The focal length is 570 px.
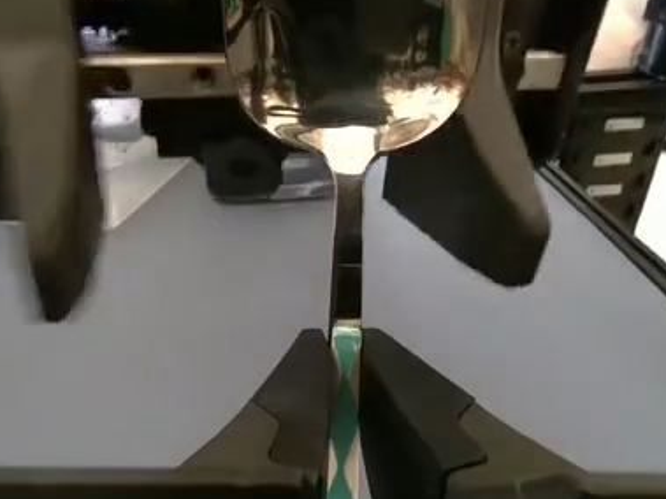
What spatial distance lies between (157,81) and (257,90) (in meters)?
0.037

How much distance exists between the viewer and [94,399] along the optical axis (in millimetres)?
305

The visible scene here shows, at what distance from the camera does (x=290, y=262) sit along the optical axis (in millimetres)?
418

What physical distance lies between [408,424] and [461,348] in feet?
0.923

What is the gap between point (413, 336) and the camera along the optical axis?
0.350m

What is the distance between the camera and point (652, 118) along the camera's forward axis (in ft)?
2.270

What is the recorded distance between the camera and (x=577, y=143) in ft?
2.284

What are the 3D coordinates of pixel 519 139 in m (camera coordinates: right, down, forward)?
(0.031, -0.019, 0.100)

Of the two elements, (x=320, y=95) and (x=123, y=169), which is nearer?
(x=320, y=95)

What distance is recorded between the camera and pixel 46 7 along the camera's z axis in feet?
0.321

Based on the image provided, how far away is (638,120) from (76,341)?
656 mm

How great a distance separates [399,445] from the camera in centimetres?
7.4

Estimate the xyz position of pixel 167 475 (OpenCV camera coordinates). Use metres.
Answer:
(-0.010, 0.014, 0.034)

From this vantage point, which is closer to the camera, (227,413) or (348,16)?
(348,16)

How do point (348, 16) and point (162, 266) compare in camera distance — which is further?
point (162, 266)

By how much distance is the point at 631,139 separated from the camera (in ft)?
2.301

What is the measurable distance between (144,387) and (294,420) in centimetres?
27.1

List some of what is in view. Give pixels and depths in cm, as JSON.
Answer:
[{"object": "silver spoon", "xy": [338, 90], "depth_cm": 9.7}]
